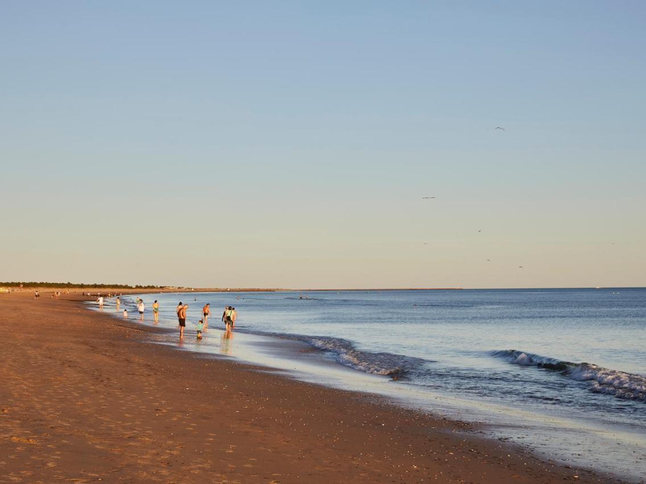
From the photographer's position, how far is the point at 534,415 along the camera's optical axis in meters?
15.6

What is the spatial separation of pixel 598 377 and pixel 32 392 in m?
18.9

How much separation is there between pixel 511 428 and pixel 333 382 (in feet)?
25.6

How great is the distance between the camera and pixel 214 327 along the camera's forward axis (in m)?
50.2

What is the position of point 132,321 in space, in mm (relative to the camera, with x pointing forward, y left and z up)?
(51596, 16104, -6724)

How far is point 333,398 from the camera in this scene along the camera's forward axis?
54.3ft

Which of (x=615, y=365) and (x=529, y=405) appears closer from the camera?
(x=529, y=405)

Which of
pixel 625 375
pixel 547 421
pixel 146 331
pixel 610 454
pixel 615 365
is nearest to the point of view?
pixel 610 454

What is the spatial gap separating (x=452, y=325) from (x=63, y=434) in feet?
167

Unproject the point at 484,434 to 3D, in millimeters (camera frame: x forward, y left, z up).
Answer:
(12479, -3258, -3895)

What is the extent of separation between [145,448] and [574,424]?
33.4 feet

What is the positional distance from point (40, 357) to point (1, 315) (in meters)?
28.5

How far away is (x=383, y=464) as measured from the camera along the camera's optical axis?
9608 mm

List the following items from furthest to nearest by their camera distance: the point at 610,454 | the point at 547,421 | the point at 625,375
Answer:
1. the point at 625,375
2. the point at 547,421
3. the point at 610,454

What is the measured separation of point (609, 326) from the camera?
57433 millimetres

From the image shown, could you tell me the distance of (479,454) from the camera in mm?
10756

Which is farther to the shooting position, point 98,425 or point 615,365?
point 615,365

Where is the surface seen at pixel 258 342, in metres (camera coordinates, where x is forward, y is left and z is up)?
(36.89, 3.89, -6.05)

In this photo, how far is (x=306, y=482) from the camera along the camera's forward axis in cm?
833

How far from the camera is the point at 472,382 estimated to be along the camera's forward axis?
71.6 ft

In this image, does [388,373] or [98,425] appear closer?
[98,425]

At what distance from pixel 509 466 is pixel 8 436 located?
7.91 m

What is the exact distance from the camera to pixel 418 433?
1229 cm
